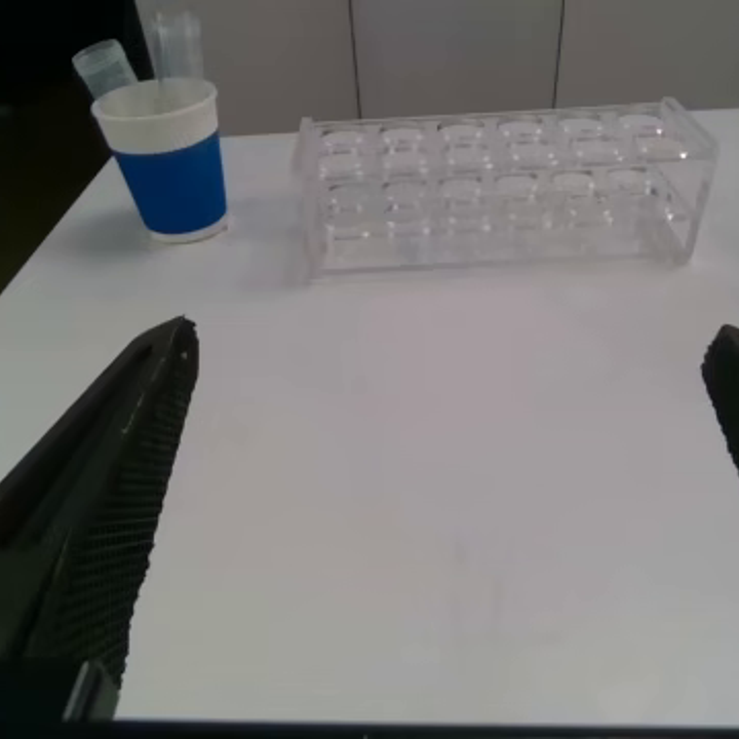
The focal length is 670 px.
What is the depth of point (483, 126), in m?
0.413
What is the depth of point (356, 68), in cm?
133.0
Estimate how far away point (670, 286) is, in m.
0.387
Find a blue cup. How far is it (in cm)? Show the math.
Pixel: (150, 146)
Edges: (152, 80), (167, 241)
Apparent span = √((167 − 152)² + (241 − 80)²) = 162 px
Real span ≈ 10.6 cm
Distance = focal length × real span ÷ apparent span = 670 × 10.6 ÷ 162 = 43.8 cm
